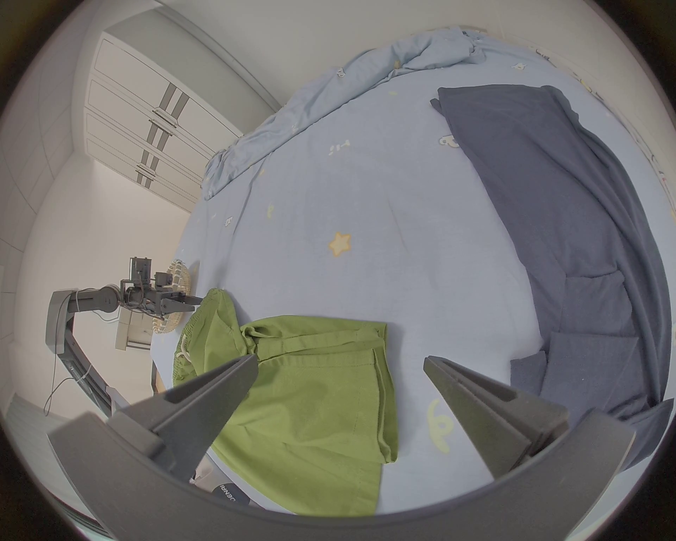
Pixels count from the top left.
The range from the camera to the point at (459,312) is 145 mm.
The point at (197,241) appears at a camera distance of 655 mm.
In this image, the point at (230,134) is behind the point at (398,212) by roughly 747 mm.
The camera sees the point at (474,148) at a depth of 176 mm.
In the comparison between the point at (265,110) and the point at (376,430), the closer to the camera is the point at (376,430).
The direct distance between the point at (474,148) and the point at (376,430) works out to 341 mm.
A string stretched from the point at (398,212) to the point at (459,312) would measure 135 mm.
